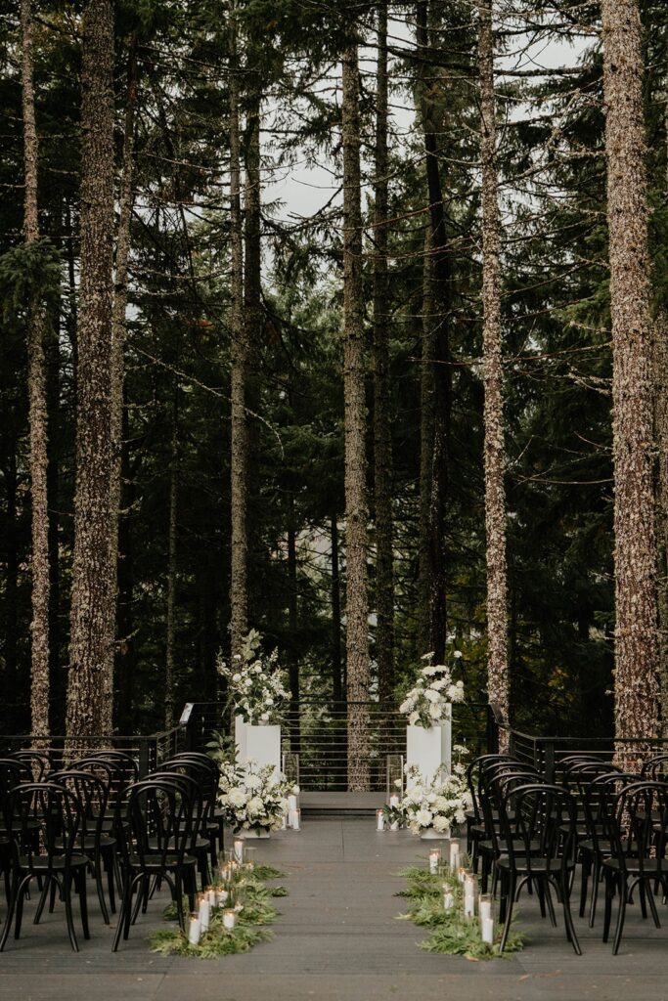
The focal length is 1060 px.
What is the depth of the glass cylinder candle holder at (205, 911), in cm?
678.9
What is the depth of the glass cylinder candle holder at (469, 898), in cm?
711.7
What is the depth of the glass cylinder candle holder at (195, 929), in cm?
661.7
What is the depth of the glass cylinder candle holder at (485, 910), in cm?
662.9
